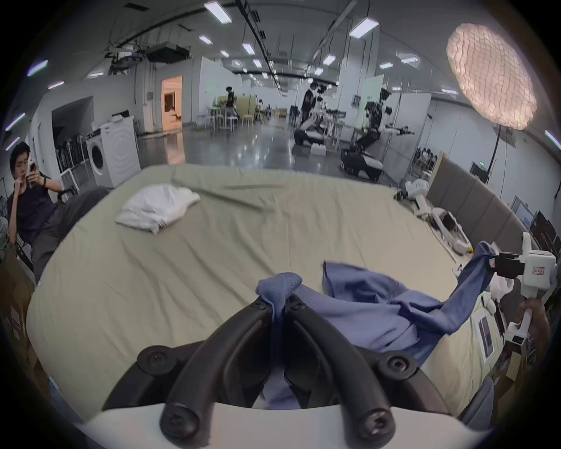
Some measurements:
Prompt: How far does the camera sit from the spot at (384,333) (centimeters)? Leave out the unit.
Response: 20.9

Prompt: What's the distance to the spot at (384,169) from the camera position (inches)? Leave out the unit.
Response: 113.3

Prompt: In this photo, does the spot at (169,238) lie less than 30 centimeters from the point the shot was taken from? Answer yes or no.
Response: no

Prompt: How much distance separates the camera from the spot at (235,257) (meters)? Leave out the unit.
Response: 0.369

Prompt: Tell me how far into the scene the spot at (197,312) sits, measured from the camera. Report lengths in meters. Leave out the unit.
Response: 0.256

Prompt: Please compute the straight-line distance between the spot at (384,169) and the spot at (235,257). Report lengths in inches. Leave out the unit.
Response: 141.7

